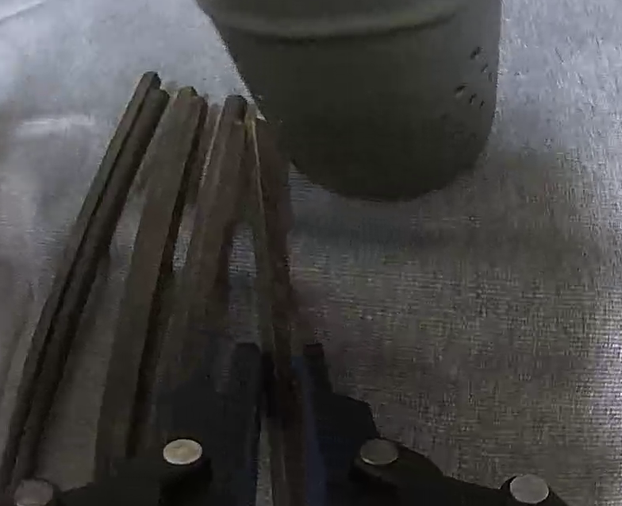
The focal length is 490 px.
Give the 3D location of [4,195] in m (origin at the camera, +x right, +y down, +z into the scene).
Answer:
(-0.136, -0.025, 0.185)

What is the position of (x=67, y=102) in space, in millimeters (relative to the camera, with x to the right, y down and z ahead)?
(-111, -68, 197)

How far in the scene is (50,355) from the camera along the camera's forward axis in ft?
0.476

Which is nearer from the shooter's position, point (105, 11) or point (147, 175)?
point (147, 175)

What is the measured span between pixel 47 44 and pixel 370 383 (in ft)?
0.784

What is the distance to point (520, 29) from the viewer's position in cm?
15.5

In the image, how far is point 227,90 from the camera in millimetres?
174

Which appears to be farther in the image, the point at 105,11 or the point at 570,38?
the point at 105,11

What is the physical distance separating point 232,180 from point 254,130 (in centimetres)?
1.9

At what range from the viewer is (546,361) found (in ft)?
0.381

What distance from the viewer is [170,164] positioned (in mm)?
157

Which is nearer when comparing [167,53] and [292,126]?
[292,126]

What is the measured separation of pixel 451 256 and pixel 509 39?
0.087 metres

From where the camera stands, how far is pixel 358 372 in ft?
0.417

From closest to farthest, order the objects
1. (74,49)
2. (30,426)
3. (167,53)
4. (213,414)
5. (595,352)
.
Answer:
1. (213,414)
2. (595,352)
3. (30,426)
4. (167,53)
5. (74,49)

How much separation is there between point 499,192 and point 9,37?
11.31 inches

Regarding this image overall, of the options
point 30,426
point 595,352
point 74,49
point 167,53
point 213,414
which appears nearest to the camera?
point 213,414

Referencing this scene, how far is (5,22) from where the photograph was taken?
25.0cm

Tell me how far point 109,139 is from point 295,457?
0.139 metres

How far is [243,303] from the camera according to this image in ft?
0.458

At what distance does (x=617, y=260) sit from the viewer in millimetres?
120

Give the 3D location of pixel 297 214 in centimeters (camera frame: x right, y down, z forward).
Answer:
(-0.4, -1.1, 14.8)

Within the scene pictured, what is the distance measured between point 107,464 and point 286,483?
0.054 m
